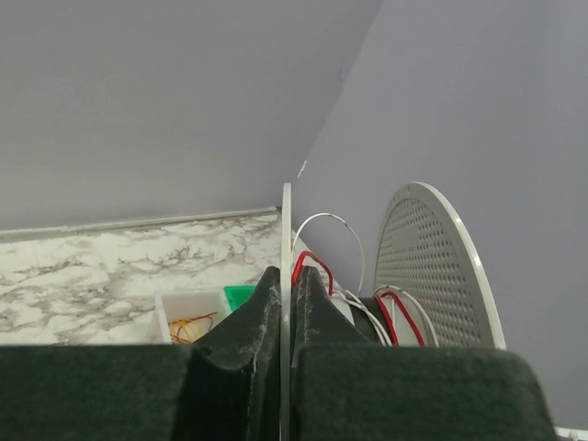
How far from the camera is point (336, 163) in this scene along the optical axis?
1010mm

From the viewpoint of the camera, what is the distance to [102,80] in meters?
0.65

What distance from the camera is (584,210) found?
62.0cm

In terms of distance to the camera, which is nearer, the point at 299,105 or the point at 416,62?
the point at 416,62

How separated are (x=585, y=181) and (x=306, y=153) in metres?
0.64

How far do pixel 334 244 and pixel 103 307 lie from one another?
0.56m

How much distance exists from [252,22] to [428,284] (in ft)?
2.25

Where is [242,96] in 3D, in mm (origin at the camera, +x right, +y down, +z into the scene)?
(-106, -256, 826)

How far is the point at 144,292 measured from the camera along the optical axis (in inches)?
29.24

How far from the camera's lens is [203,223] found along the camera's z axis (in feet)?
3.15

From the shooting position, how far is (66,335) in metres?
0.62

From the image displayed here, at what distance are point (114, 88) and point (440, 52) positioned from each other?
610 millimetres

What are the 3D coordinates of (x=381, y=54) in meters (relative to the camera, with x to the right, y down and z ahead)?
(0.196, -0.370, 0.881)

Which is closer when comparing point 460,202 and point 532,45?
point 532,45

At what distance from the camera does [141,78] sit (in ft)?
2.25

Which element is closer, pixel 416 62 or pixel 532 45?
pixel 532 45

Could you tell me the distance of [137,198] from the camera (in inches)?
33.60
